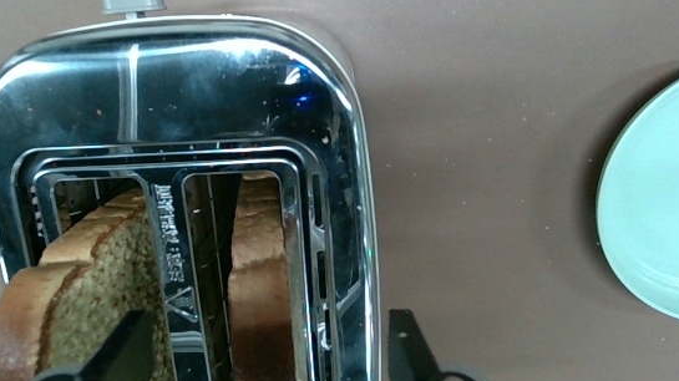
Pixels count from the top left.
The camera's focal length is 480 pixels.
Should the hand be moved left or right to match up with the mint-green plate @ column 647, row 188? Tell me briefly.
Right, that's it.
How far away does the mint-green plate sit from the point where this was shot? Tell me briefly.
34.5 cm or so.
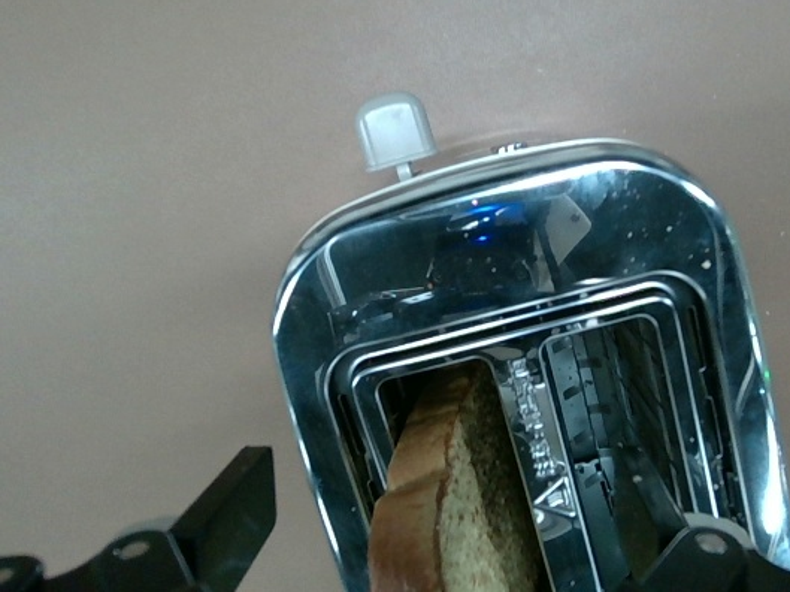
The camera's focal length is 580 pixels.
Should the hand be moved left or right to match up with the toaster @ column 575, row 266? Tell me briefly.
Right, that's it.
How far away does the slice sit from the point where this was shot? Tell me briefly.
16.1 cm or so.
